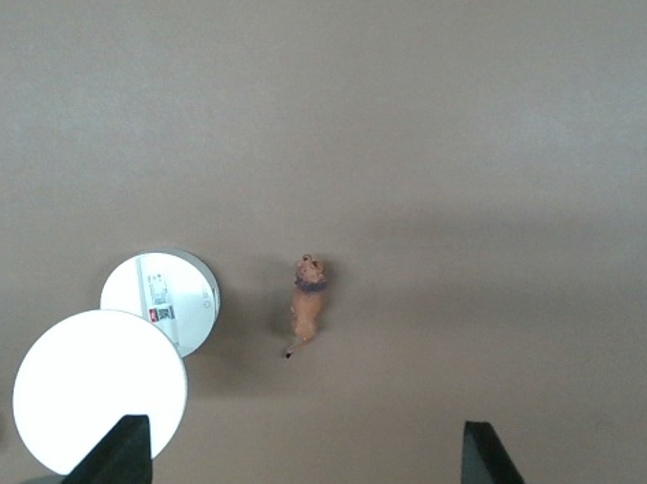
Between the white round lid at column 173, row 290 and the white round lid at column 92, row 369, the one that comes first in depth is the white round lid at column 92, row 369.
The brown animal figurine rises 7.4 cm from the tabletop.
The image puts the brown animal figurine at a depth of 53.5 cm.
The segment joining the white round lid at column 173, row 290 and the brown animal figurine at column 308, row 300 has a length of 14.6 cm.
